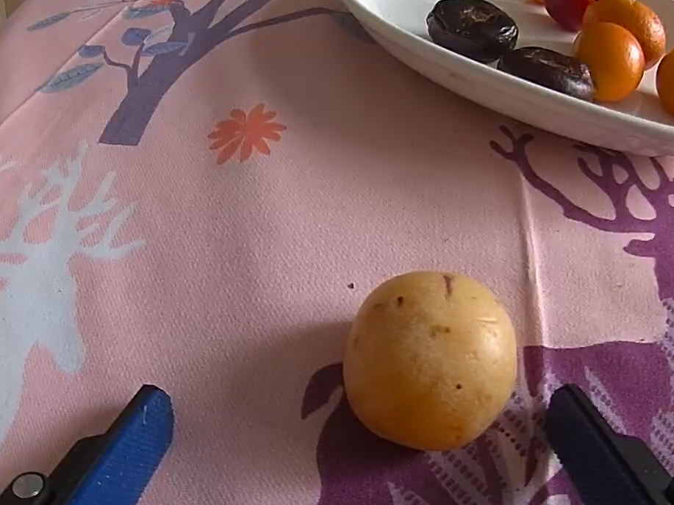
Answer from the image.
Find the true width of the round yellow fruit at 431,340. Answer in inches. 1.5 inches
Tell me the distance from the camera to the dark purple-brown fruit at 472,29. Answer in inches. 7.1 inches
